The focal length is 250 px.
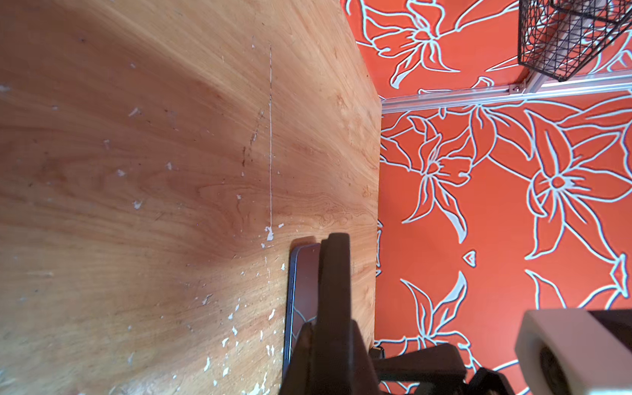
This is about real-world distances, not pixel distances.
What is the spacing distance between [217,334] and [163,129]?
0.141 meters

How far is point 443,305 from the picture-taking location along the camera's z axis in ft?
2.382

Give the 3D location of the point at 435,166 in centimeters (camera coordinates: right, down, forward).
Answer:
(36.6, -9.0, 76.7)

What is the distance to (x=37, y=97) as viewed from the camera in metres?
0.104

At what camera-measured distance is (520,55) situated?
1.218 feet

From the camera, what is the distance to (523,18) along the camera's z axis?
1.199ft

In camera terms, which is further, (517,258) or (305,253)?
(517,258)

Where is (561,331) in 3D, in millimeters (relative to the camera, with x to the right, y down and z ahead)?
(88, 45, 90)

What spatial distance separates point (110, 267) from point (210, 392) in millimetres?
120

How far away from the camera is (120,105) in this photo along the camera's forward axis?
0.131 m

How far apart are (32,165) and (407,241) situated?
79.8cm

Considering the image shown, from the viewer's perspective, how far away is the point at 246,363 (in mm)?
227

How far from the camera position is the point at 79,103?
11.6 cm

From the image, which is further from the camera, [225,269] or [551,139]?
[551,139]

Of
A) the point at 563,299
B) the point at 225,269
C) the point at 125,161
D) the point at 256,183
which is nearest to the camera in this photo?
the point at 125,161

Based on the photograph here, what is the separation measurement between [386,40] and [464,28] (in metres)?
0.155

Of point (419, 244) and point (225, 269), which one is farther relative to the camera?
point (419, 244)

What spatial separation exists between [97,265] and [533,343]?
7.68 inches

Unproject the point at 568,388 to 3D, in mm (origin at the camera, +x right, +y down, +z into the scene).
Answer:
(90, 64, 90)

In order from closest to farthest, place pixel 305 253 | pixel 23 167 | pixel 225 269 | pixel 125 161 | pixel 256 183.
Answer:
1. pixel 23 167
2. pixel 125 161
3. pixel 225 269
4. pixel 256 183
5. pixel 305 253

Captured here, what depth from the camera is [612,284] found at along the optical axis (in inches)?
22.85

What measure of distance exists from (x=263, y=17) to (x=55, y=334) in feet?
0.827

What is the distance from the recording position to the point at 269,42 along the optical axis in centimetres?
24.4
